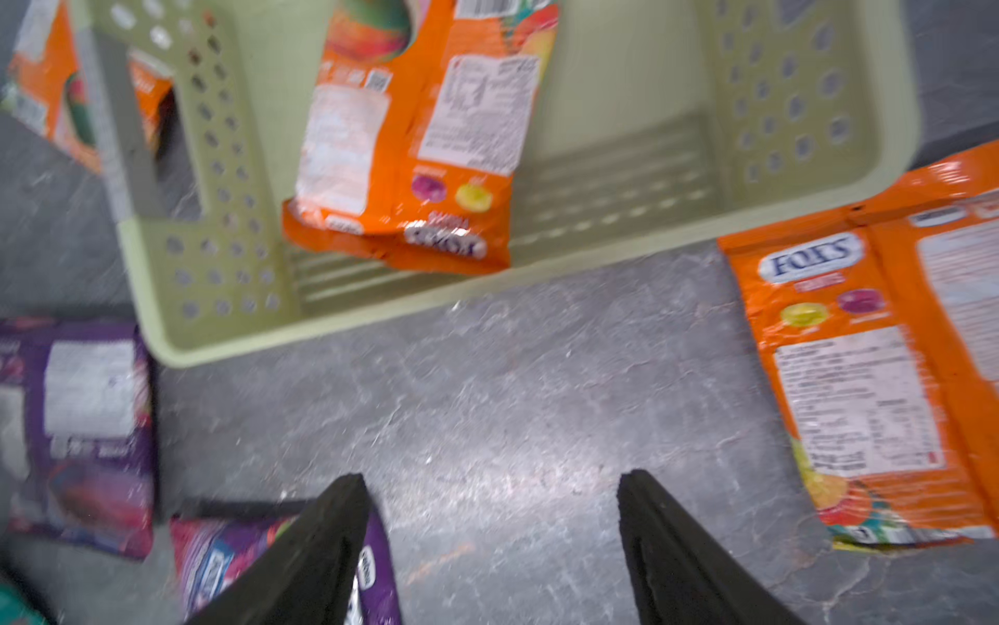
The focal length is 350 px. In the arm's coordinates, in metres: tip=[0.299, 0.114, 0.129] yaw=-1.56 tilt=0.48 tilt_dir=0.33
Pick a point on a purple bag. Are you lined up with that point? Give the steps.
Purple bag: at (78, 448)
Where the gripper would land: (526, 390)
Offset right in the picture ≈ -0.306 m
Offset up in the picture ≈ -0.045 m
Picture right, in the arm's axes = (cos(yaw), sin(yaw)) = (cos(-1.56), sin(-1.56)) = (0.011, -1.000)
Picture up, in the arm's axes = (-sin(yaw), cos(yaw)) = (1.000, 0.011)
Move = offset right × picture right + offset up × picture up = -0.306 × (0.011, -1.000) + (-0.045) × (1.000, 0.011) = (-0.048, 0.306) m
New position = tip + move = (0.299, 0.114) + (-0.048, 0.306) = (0.251, 0.420) m
Length of the move = √((-0.048)² + 0.306²) = 0.310 m
Lined up (within 0.02 m)? 0.310 ≥ 0.02, so no
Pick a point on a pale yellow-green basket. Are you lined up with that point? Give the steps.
Pale yellow-green basket: at (723, 115)
Where the gripper would land: (526, 390)
Offset right in the picture ≈ 0.104 m
Offset up in the picture ≈ 0.143 m
Picture right, in the arm's axes = (cos(yaw), sin(yaw)) = (cos(-1.56), sin(-1.56)) = (0.011, -1.000)
Picture up, in the arm's axes = (-sin(yaw), cos(yaw)) = (1.000, 0.011)
Move = offset right × picture right + offset up × picture up = 0.104 × (0.011, -1.000) + 0.143 × (1.000, 0.011) = (0.144, -0.102) m
New position = tip + move = (0.299, 0.114) + (0.144, -0.102) = (0.443, 0.012) m
Length of the move = √(0.144² + (-0.102)²) = 0.176 m
Lined up (within 0.02 m)? 0.176 ≥ 0.02, so no
